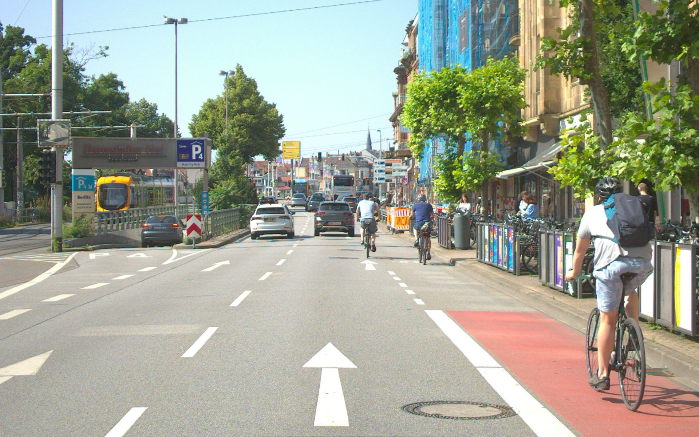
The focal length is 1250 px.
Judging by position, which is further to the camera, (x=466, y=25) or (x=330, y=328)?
(x=466, y=25)

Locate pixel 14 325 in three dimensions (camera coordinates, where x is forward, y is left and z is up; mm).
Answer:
(16883, 4502, -1502)

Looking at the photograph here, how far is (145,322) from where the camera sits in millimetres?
16844

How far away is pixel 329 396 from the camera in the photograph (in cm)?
1011

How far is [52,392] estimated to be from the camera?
1081cm

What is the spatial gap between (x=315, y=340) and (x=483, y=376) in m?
3.20

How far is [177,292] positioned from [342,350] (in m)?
9.41

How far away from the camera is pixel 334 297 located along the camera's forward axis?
20573mm

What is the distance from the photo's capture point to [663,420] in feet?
30.2

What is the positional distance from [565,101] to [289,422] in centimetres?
3577

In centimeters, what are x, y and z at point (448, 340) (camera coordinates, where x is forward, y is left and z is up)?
(1451, -118, -146)

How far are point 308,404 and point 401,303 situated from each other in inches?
387

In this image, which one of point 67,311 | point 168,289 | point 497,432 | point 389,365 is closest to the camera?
point 497,432

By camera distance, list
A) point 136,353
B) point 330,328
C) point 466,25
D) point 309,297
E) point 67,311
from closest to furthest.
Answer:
point 136,353 < point 330,328 < point 67,311 < point 309,297 < point 466,25

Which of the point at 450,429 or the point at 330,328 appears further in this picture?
the point at 330,328

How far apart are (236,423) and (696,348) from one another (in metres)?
5.91

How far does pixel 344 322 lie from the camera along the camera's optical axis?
53.7 feet

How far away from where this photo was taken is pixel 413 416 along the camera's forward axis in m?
9.25

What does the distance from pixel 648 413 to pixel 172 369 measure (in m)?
4.74

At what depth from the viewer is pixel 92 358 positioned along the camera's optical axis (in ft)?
42.8

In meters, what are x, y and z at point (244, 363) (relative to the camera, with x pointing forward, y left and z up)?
(12.24, 1.01, -1.46)

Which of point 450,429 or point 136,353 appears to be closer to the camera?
point 450,429

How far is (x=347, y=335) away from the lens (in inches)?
585
